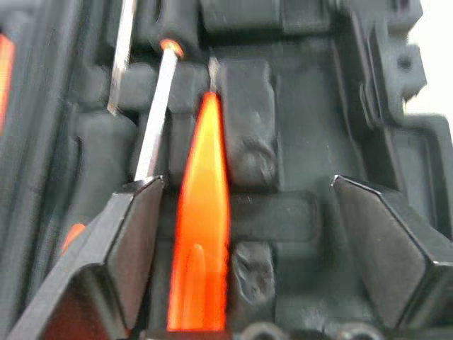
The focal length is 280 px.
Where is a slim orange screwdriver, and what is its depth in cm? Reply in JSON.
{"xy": [202, 212], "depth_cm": 9.3}
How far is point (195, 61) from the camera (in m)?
0.12
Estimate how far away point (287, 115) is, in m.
0.12
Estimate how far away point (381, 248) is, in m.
0.07
